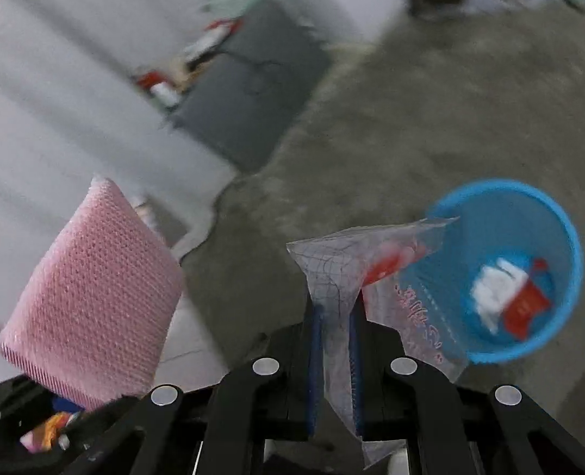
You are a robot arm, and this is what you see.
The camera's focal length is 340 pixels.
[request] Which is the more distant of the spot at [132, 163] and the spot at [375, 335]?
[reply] Of the spot at [132, 163] and the spot at [375, 335], the camera is farther from the spot at [132, 163].
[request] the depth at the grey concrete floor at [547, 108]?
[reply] The camera sees the grey concrete floor at [547, 108] at a depth of 526 millimeters.
